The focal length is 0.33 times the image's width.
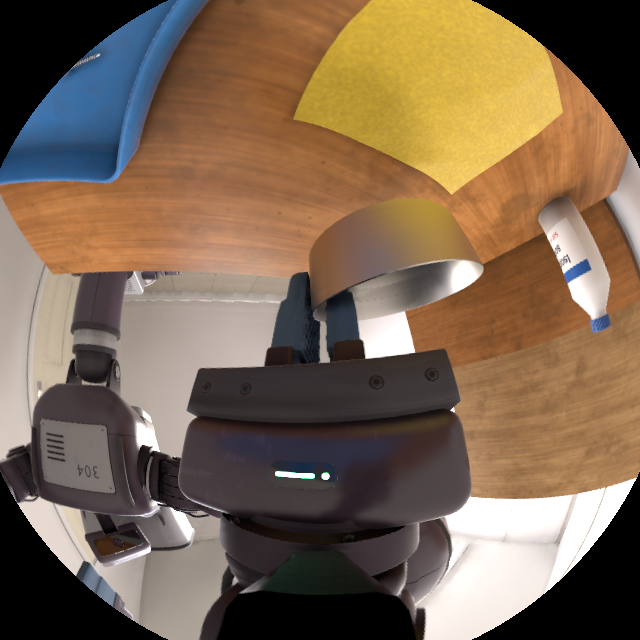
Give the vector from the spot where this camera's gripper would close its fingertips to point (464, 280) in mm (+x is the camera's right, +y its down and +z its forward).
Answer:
(90, -9, -18)

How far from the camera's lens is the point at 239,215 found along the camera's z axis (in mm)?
143

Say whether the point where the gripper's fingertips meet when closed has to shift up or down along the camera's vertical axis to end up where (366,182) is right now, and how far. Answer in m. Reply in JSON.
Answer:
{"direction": "up", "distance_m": 0.085}

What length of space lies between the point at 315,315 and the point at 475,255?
88 mm

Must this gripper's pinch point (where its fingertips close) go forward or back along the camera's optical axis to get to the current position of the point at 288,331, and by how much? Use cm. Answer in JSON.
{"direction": "back", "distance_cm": 4.1}

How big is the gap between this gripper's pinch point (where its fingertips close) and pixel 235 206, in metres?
0.093

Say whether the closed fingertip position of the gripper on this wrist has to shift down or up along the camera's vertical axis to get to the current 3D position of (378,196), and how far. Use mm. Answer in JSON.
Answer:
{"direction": "up", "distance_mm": 83}

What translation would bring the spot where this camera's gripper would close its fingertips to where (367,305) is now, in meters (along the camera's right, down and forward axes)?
(0.035, 0.005, 0.031)

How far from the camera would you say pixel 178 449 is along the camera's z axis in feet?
4.430

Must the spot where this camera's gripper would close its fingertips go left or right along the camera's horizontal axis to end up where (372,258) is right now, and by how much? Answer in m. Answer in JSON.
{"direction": "right", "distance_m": 0.017}

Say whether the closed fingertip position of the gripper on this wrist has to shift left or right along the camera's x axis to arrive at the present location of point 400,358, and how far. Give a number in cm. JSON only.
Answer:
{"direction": "right", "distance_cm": 2.4}

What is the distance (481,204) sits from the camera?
153mm

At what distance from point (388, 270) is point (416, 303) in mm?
98

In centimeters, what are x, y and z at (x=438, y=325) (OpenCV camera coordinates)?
(27.0, 1.3, 43.6)

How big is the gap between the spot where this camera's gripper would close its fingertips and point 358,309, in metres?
0.040

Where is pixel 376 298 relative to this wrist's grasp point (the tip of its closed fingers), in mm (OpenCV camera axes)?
(42, -1, 32)

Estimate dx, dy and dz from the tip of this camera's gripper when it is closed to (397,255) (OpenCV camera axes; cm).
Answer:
(2.5, -0.7, -6.2)

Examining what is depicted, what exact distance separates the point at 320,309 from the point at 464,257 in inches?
3.44

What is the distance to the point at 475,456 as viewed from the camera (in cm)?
31.8

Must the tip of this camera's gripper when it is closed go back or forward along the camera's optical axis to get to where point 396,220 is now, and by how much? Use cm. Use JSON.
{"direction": "back", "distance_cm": 5.8}
